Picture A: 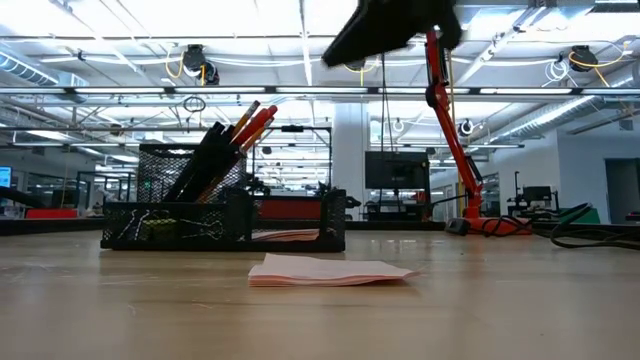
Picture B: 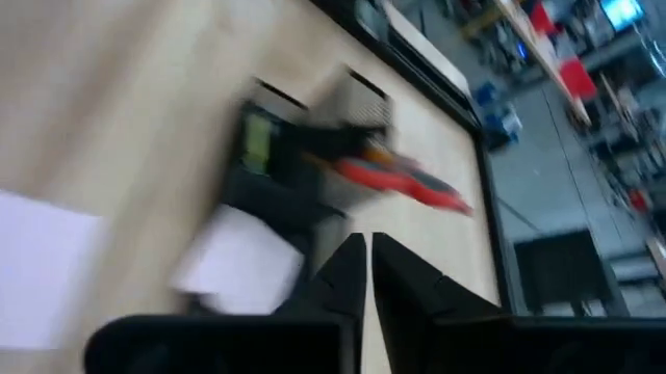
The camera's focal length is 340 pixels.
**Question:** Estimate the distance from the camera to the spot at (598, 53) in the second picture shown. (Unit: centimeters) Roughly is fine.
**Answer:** roughly 341 cm

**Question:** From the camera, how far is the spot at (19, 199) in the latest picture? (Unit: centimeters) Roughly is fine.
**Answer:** roughly 19 cm

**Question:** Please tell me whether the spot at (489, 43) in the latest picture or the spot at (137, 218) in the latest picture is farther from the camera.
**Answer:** the spot at (489, 43) in the latest picture

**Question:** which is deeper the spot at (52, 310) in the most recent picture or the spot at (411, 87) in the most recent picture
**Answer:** the spot at (411, 87) in the most recent picture

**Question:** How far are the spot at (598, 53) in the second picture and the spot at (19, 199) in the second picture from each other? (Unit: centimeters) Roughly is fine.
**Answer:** roughly 453 cm

